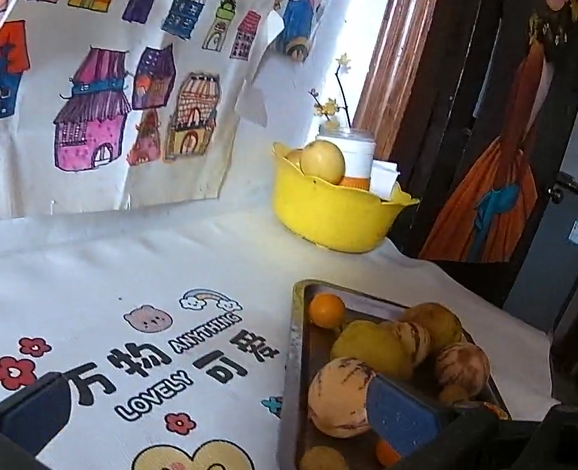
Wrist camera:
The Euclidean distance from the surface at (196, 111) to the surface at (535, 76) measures 999 mm.
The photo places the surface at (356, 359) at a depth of 297 mm.
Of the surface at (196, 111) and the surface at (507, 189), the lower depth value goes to the surface at (196, 111).
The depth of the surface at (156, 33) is 386 mm.
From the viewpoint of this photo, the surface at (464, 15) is 806 mm away.
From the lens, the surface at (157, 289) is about 386 mm away.
